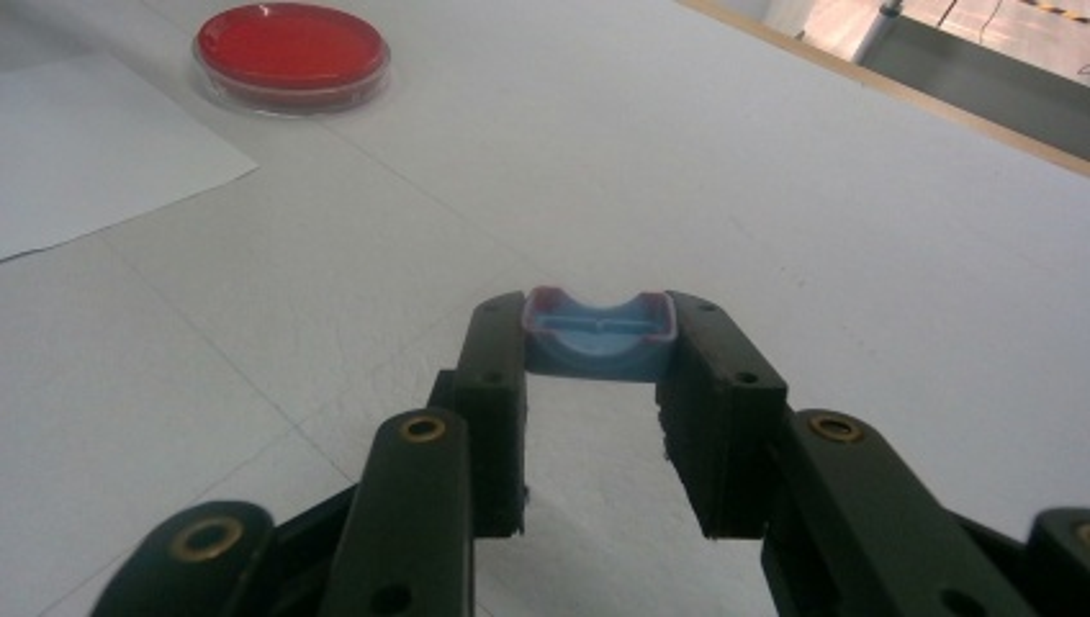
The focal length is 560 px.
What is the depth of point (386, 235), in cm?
19.2
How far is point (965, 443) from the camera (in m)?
0.17
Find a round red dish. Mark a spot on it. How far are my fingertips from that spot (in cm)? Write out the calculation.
Where the fingertips would meet: at (588, 340), depth ~ 11.2 cm
Round red dish: at (296, 57), depth ~ 23.5 cm
Forward = object depth - fingertip depth = 23.5 - 11.2 = 12.3 cm
Right of the fingertips ~ -11.3 cm
Down from the fingertips ~ -11.2 cm
Distance = sqrt(forward**2 + right**2 + down**2) = sqrt(12.3**2 + (-11.3)**2 + (-11.2)**2) = 20.1 cm
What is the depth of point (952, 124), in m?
0.34
